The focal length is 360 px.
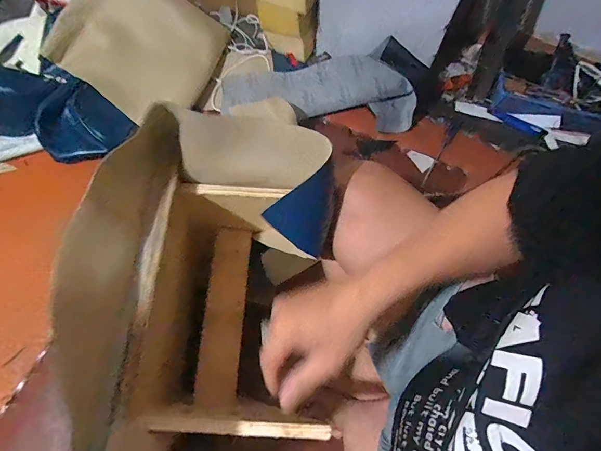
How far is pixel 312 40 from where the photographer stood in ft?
3.093

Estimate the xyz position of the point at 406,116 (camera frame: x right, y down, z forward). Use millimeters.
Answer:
(275, -283, 921)

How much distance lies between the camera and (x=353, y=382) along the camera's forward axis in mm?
642

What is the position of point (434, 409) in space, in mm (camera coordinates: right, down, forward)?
(134, 184, 357)

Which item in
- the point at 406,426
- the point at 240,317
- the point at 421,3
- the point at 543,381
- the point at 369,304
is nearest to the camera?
the point at 543,381

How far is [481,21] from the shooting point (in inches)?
36.19

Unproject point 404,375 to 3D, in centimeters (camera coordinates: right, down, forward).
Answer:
(13.7, 19.8, 46.9)

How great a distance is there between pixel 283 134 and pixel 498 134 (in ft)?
2.344

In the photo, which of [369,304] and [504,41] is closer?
[369,304]

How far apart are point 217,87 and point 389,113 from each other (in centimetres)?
46.7

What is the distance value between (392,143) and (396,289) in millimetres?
642

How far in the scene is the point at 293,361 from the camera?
1.149 ft

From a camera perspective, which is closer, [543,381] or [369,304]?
[543,381]

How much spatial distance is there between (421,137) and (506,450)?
0.803 meters

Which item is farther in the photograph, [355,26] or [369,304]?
[355,26]

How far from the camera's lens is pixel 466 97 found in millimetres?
950

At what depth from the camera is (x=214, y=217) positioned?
602 millimetres

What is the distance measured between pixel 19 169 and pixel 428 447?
1.038 meters

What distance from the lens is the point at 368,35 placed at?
892mm

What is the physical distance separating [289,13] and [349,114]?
284 millimetres

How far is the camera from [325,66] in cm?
94.1

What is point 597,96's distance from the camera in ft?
2.950

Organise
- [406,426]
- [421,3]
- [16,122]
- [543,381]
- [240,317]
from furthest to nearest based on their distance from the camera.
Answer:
[16,122], [421,3], [240,317], [406,426], [543,381]
